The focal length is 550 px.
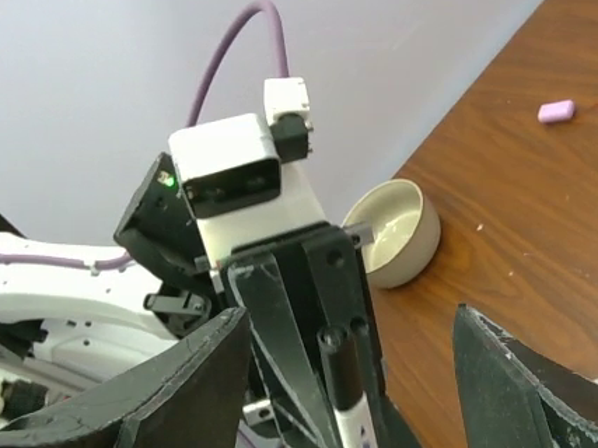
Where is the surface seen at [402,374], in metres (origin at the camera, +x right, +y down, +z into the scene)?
(0.117, 0.170, 0.609)

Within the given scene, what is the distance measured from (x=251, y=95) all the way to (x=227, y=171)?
1.853 feet

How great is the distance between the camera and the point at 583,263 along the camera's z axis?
51.3 cm

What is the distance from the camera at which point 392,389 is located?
0.608 meters

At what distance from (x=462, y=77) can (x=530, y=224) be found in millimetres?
329

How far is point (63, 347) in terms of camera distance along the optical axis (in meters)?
0.512

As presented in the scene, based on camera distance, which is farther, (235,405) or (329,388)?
(329,388)

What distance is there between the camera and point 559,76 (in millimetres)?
684

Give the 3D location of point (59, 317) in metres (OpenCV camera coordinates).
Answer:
(-0.188, 0.074, 0.450)

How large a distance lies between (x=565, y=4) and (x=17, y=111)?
73.3cm

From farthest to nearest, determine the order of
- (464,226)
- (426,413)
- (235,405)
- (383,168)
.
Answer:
(383,168) > (464,226) > (426,413) > (235,405)

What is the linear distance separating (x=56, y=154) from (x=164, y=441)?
2.335ft

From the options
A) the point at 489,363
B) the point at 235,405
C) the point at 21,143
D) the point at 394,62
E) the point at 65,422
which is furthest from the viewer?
the point at 394,62

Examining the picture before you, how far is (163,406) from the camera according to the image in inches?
3.25

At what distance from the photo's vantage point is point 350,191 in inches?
34.13

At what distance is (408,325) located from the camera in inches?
25.39

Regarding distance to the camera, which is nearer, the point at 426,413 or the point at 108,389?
the point at 108,389

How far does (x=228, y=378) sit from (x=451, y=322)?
51.6cm

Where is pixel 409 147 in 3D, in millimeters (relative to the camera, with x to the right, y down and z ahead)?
(172, -118, 850)

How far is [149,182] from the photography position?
0.313 meters

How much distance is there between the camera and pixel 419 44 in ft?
2.644

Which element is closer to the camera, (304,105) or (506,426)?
(506,426)

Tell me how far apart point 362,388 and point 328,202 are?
68.5 centimetres
